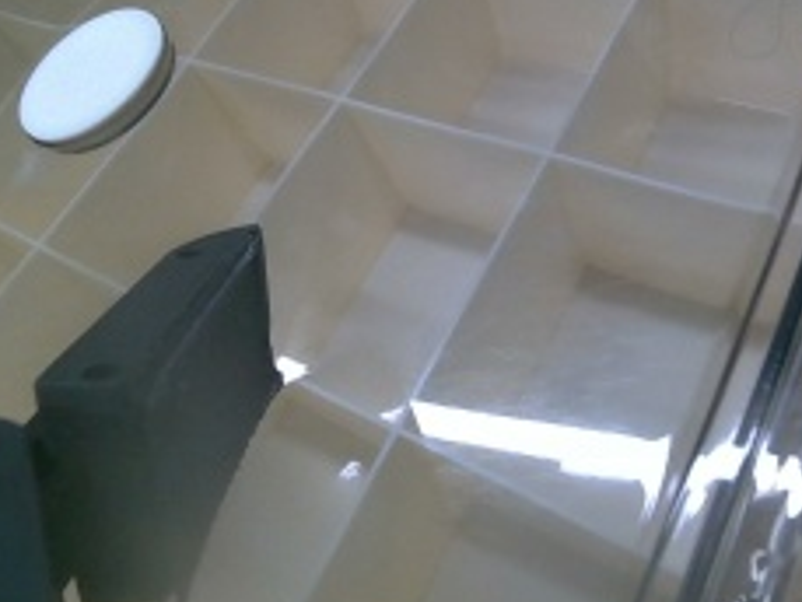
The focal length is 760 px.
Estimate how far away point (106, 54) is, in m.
0.166
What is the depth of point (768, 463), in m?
0.085
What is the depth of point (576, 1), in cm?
20.7
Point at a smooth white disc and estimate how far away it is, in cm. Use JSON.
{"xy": [92, 75], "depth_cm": 16.3}
